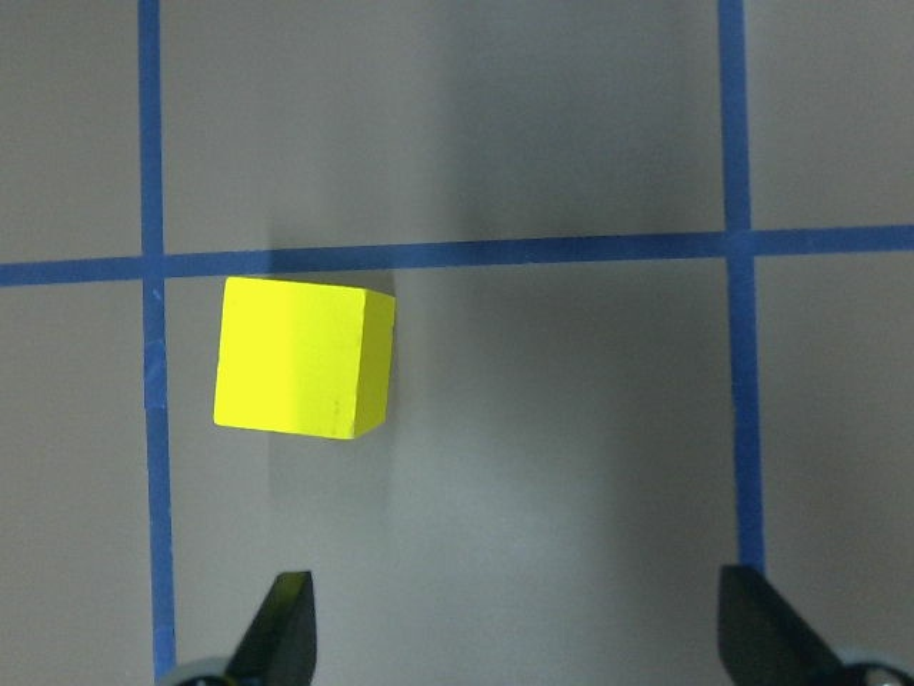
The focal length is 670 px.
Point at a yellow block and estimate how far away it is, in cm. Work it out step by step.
Pixel: (306, 349)
Edge pixels: (297, 433), (311, 283)
Size in the image = √((311 - 297)² + (433 - 283)²) = 151 px
True size ≈ 5.2 cm
Depth = focal length × true size / size in the image = 670 × 5.2 / 151 = 23.1 cm
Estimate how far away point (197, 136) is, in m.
0.289
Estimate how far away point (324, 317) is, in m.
0.231
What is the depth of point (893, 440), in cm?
26.4
